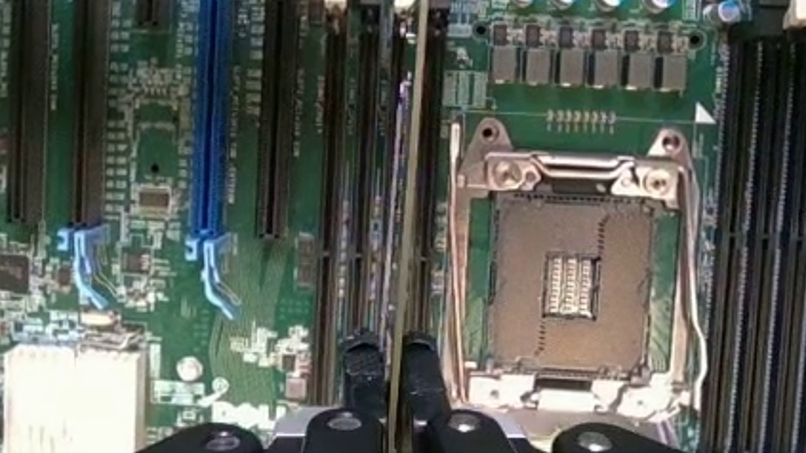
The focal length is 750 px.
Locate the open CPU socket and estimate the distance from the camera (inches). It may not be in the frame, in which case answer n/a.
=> (568, 278), 9.3 in
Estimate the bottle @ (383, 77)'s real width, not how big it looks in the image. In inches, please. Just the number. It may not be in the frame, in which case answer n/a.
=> n/a
